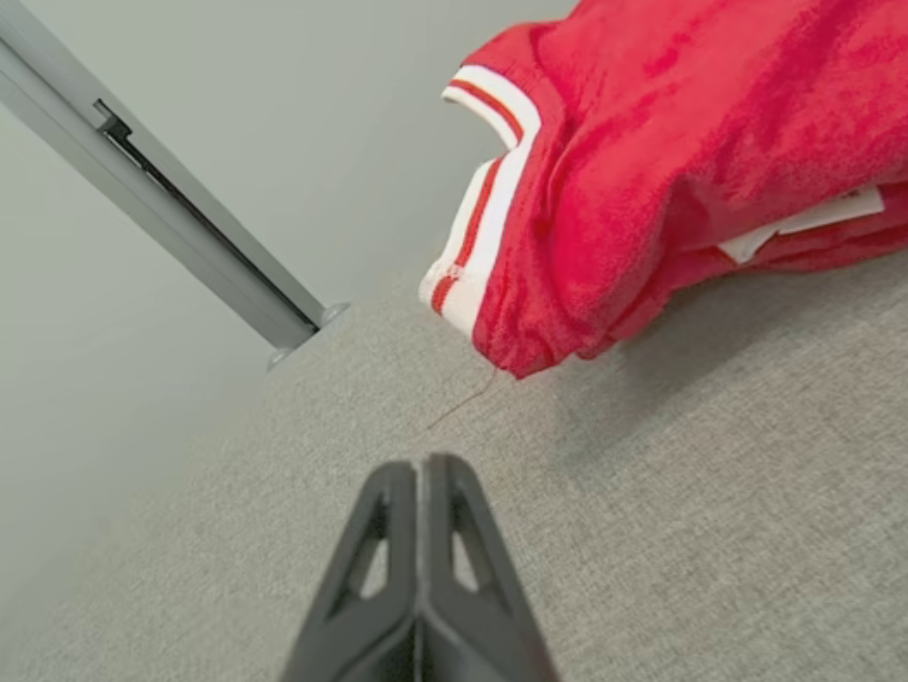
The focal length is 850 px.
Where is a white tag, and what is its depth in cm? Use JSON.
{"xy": [862, 202], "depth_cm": 21.2}
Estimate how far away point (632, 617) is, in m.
0.202
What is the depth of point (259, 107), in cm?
71.0
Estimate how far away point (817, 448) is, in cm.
20.0
